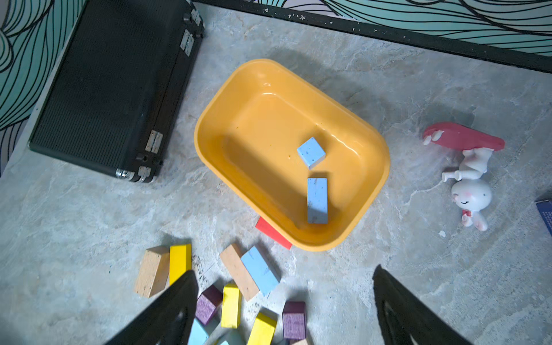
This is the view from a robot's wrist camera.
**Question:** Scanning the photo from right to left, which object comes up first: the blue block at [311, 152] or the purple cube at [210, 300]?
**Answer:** the blue block

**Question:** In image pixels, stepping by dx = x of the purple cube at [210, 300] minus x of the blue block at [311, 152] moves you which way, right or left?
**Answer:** left

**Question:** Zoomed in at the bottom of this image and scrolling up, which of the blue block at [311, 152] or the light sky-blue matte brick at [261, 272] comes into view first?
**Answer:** the light sky-blue matte brick

